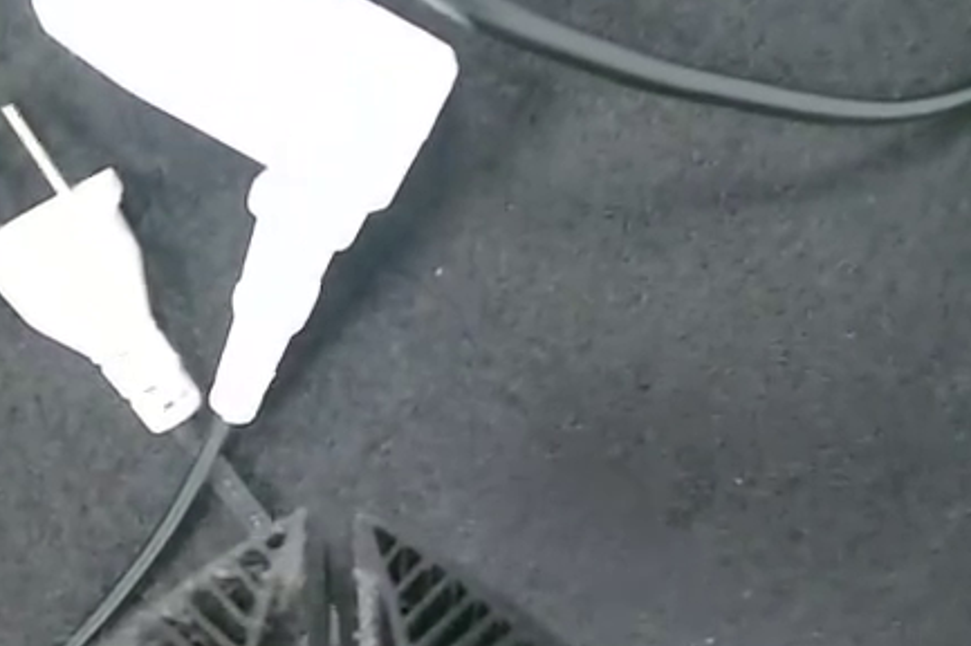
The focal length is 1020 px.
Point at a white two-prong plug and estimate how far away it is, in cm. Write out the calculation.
Location: (70, 261)
Edges: (5, 299), (139, 248)
Size in the image = √((139 − 5)² + (299 − 248)²) = 143 px
Physical size ≈ 2.2 cm
Depth = focal length × physical size ÷ size in the image = 1020 × 2.2 ÷ 143 = 15.7 cm
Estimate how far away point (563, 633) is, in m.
0.185
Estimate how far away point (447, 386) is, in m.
0.166
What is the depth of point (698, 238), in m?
0.159
